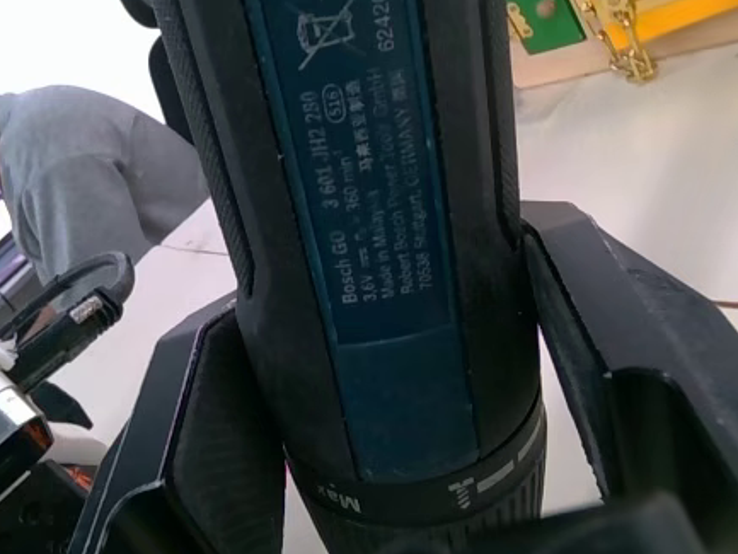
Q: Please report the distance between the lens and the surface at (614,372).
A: about 5.8 centimeters
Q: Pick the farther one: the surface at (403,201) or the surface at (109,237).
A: the surface at (109,237)
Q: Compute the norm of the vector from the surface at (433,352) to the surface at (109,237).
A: about 82.6 centimeters
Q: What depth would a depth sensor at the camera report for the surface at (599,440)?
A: about 6.3 centimeters
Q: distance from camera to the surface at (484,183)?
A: about 6.5 centimeters
